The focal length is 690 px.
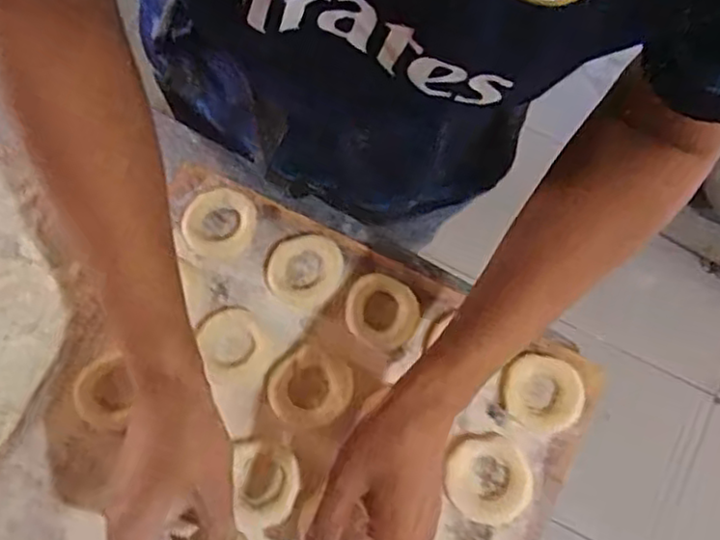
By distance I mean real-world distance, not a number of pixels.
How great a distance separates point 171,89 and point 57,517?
1.221 ft

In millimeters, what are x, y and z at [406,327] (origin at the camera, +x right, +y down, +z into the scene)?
(41, 50, 600)

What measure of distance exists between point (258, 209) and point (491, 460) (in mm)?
301

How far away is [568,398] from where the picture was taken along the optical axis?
58.4cm

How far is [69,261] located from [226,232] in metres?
0.142

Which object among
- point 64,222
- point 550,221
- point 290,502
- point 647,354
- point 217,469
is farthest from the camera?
point 647,354

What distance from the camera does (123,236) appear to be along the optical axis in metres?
0.436

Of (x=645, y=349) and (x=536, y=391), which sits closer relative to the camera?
(x=536, y=391)

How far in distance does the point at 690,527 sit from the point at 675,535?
0.140ft

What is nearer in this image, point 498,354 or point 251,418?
point 498,354

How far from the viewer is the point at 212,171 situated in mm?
638

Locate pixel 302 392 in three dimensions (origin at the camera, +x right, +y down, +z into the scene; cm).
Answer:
(-4.8, 10.4, 58.0)

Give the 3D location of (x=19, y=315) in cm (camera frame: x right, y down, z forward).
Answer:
(-29.5, 4.0, 59.7)

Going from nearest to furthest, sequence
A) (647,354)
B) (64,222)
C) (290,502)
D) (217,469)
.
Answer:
(217,469)
(290,502)
(64,222)
(647,354)

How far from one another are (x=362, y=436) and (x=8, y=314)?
1.111ft

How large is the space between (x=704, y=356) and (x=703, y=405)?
108 mm

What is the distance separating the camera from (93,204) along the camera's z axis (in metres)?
0.426

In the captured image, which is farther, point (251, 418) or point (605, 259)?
point (251, 418)

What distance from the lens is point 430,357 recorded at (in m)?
0.481

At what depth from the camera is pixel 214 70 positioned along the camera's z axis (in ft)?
1.775

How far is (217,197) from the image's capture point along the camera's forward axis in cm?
62.3

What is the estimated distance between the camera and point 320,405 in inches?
22.63

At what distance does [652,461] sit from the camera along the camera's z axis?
4.998ft
